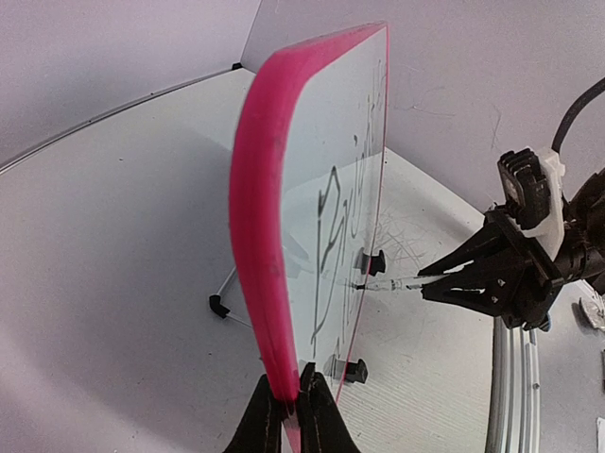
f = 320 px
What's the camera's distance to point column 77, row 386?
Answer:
20.2 cm
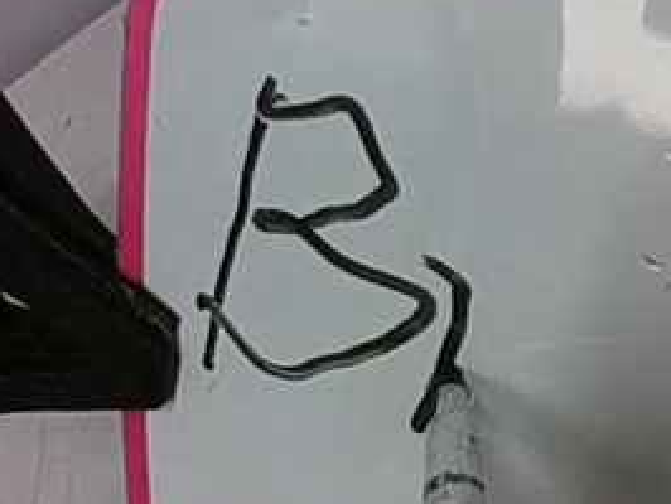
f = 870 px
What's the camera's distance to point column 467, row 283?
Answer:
12.5 cm
